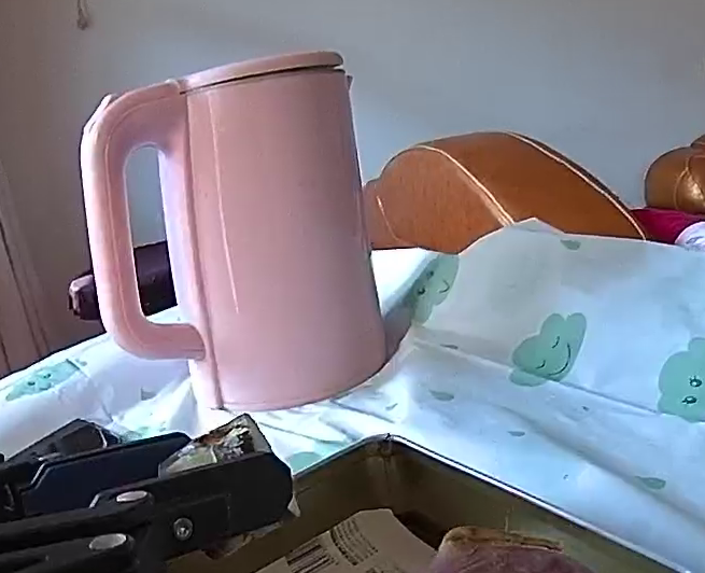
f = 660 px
Is point <391, 438> or point <481, 411> the nearer one?
point <391, 438>
Is point <269, 365> or point <72, 531> the nearer one?
point <72, 531>
Is point <28, 120> or point <448, 169> the nearer one?
point <448, 169>
From where this photo was taken, how far away is point <121, 567>?
roughly 9.7cm
how far away is point <448, 169> from point <28, 120>
roughly 158.2cm
